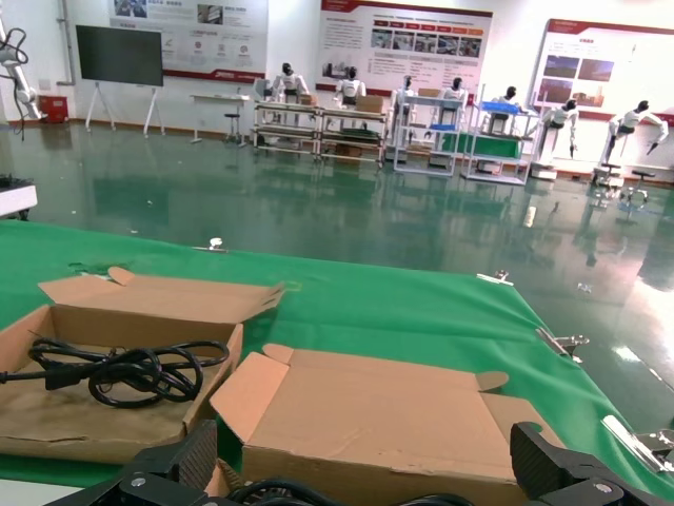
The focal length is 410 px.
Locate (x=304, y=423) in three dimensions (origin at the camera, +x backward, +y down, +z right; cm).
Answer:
(-37.9, 15.4, -3.2)

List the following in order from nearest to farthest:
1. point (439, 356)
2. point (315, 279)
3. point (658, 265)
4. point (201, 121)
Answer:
point (439, 356) < point (315, 279) < point (658, 265) < point (201, 121)

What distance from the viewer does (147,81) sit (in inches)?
238.68

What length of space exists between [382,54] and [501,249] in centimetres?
388.5

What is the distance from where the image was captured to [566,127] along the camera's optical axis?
601.5cm

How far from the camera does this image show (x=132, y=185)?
4336 mm

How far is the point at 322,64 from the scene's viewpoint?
619.8cm

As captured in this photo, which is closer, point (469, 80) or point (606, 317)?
point (606, 317)

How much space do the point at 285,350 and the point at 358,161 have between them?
622.8 centimetres

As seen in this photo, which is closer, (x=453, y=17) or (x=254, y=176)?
(x=254, y=176)

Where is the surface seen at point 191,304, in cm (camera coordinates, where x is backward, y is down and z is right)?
(-60.4, 7.1, -21.7)

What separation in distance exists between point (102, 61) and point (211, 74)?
1.557 metres

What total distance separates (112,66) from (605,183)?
7.581 meters

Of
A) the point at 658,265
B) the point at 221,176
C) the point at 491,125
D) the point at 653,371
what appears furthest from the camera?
the point at 491,125

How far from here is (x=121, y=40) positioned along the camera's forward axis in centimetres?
590.7

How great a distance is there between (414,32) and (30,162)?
5.301 meters

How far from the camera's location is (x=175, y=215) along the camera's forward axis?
360.5 centimetres

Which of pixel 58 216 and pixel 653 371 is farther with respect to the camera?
pixel 58 216

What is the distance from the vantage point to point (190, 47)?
19.978 feet

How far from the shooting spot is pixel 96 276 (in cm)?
66.3

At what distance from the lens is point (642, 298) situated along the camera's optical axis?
3052 mm

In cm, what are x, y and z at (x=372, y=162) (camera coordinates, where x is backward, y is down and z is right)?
(-650.9, -146.2, 52.0)

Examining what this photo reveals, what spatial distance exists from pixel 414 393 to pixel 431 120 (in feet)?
19.965
